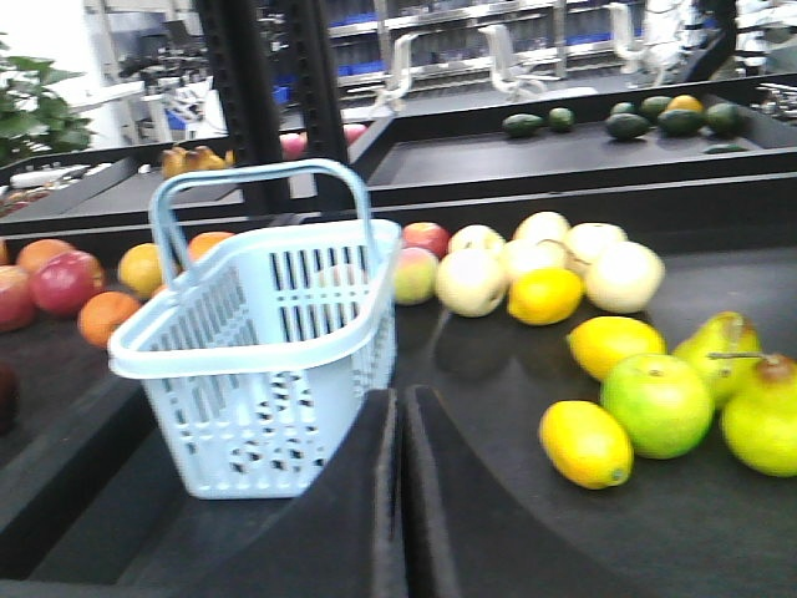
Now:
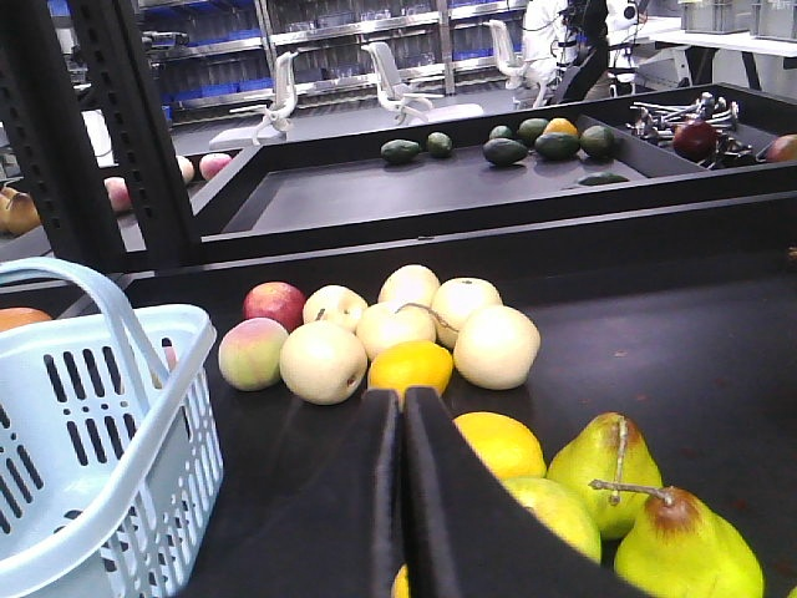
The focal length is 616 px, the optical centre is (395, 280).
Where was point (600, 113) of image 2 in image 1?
[727, 93]
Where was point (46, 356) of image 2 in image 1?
[271, 254]
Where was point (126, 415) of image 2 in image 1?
[325, 304]
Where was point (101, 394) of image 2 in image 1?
[309, 285]
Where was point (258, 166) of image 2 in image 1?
[388, 136]
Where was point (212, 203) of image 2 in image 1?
[357, 162]
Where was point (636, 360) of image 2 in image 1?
[750, 298]
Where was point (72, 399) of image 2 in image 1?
[287, 288]
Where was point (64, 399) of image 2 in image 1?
[281, 288]
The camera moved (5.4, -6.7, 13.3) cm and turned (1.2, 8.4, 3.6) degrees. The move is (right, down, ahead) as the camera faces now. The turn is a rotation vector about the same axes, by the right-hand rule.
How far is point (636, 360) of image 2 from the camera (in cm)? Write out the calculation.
In image 1: (750, 298)
Lens distortion: small
Corrected for the turn = (750, 298) rotated by (-1.2, -8.4, -3.6) degrees = (639, 291)
Shift in y = 291 - 360 = -69 px
Pixels from centre = 291 - 280 = 11 px
Depth = (focal length × move down - pixels from centre × move ahead) / shift = (616 × (-6.7) - 11 × 13.3) / (-69) = (-4127.2 - 146.3) / (-69) = -4273.5 / (-69) = 61.9 cm
